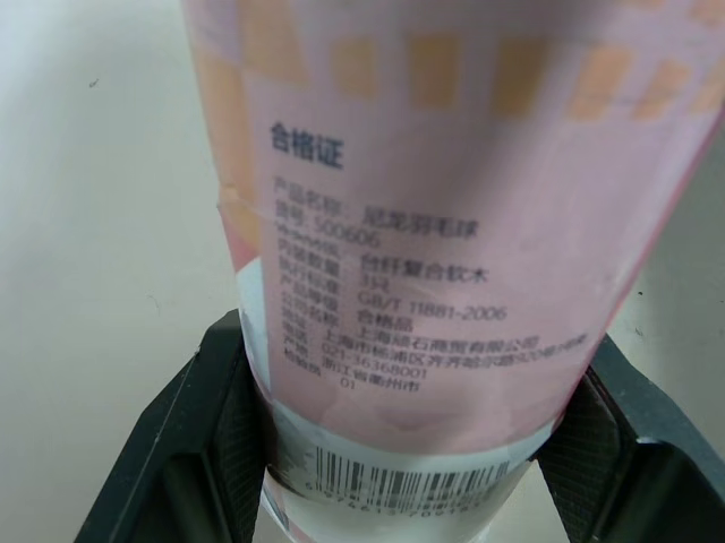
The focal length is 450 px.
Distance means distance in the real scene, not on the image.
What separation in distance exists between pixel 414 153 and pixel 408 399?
0.029 meters

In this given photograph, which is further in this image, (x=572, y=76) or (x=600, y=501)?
(x=600, y=501)

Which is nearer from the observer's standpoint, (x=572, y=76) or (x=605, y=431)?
(x=572, y=76)

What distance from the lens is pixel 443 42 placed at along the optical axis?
39 millimetres

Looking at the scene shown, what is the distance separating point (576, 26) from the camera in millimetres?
39

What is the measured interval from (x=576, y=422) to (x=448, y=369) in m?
0.029

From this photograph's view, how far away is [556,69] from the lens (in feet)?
0.132

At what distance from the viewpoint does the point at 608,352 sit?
6.9 centimetres

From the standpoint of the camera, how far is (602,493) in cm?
6.2

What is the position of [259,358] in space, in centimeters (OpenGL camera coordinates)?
(-1.4, -1.2, -6.1)

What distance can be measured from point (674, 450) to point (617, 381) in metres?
0.011

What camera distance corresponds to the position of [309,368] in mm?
56

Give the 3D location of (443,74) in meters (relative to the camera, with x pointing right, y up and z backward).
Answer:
(0.007, 0.018, -0.040)

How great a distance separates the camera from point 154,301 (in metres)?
0.132

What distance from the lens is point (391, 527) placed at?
6.7cm

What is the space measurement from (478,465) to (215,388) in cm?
3.8

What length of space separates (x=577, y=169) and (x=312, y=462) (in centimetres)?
5.1

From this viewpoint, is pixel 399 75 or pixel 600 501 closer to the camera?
pixel 399 75

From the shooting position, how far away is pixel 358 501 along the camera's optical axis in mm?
64

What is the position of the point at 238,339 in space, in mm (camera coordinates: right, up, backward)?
(-19, -11, -69)

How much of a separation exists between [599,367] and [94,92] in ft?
0.607
